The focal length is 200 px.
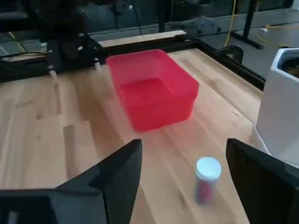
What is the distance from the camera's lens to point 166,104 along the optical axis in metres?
0.318

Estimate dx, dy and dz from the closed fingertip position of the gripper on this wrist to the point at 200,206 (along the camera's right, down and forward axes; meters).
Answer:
(0.041, 0.095, 0.129)

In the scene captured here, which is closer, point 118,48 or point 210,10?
point 118,48

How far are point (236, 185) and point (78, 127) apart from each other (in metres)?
0.314

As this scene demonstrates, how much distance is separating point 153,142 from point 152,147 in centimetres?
1.1

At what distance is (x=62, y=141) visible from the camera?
336 millimetres

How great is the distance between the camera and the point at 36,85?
48.1cm

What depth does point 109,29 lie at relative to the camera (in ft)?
11.345

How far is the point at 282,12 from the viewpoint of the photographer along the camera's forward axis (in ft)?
14.289

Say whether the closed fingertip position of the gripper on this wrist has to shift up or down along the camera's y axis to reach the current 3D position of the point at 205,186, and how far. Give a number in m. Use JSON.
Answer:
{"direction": "down", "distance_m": 0.061}

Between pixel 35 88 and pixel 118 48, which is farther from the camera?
pixel 118 48

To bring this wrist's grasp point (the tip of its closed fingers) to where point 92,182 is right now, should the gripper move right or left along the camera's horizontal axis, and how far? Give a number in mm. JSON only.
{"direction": "left", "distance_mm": 38}

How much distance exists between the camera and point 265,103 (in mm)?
251

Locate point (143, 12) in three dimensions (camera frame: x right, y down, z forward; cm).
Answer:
(-9.7, -157.0, 321.5)

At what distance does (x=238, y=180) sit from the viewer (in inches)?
3.47

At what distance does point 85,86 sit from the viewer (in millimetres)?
470

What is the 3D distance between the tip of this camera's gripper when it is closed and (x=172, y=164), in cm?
18.9

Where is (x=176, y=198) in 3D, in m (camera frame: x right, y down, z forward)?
(0.034, 0.107, 0.247)

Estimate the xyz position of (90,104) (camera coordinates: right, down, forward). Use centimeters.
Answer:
(-11.5, -1.5, 41.4)

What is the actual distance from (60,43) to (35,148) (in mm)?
282

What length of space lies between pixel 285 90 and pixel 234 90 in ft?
0.733

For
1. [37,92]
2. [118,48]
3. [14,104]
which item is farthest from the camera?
[118,48]

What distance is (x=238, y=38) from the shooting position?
3096 mm

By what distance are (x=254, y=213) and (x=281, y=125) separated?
0.650ft

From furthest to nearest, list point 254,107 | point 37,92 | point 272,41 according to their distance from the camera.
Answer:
point 272,41 → point 37,92 → point 254,107

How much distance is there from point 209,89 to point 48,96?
0.343 metres

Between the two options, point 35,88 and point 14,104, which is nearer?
point 14,104
